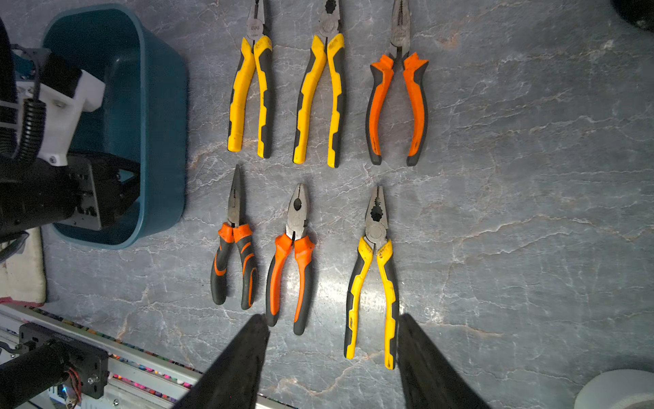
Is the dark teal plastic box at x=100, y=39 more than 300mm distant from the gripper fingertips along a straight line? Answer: Yes.
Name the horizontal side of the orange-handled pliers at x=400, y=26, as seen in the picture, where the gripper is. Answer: Left.
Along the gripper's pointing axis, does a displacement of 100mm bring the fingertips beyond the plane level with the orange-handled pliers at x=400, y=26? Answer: No.
